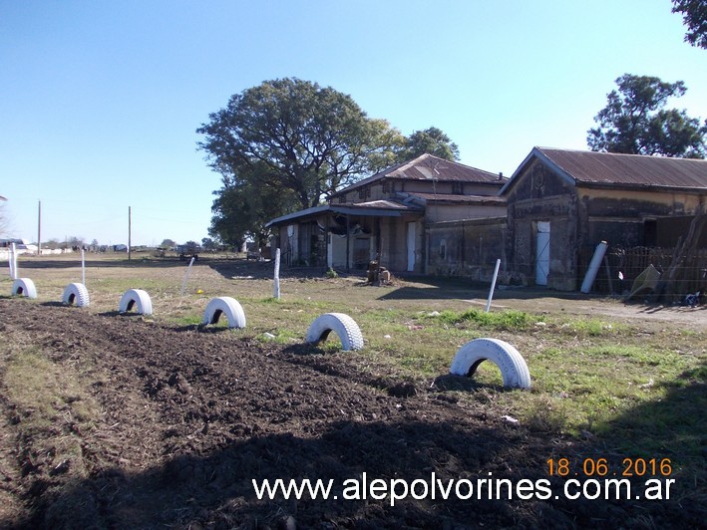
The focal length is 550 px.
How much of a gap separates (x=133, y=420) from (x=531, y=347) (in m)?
5.53

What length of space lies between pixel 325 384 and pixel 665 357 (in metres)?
4.65

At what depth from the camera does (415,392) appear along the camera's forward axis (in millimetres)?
5515

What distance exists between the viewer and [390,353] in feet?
24.3

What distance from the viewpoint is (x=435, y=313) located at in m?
11.8

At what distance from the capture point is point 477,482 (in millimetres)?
3533

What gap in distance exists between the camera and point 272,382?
597 centimetres

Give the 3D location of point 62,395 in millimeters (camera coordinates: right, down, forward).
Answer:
(-3036, 1357, 5780)

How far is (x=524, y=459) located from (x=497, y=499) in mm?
604

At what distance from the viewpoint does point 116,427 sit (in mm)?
4857

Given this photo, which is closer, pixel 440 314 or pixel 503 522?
pixel 503 522

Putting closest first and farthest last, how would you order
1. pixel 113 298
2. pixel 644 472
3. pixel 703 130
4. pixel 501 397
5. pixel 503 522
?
1. pixel 503 522
2. pixel 644 472
3. pixel 501 397
4. pixel 113 298
5. pixel 703 130

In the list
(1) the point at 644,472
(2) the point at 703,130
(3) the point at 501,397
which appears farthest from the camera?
(2) the point at 703,130

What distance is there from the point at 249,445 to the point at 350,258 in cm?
2652

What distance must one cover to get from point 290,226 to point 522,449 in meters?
34.6

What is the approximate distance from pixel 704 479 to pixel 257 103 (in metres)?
42.8

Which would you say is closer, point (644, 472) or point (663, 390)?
point (644, 472)

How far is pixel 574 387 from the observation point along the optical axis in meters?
5.74

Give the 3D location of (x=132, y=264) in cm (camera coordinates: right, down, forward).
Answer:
(-1657, -4, 4148)

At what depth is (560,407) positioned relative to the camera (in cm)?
497

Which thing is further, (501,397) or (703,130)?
(703,130)

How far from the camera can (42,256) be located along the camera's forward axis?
61.8 m

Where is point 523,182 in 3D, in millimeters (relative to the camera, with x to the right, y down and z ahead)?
(6425, -3119, 20994)
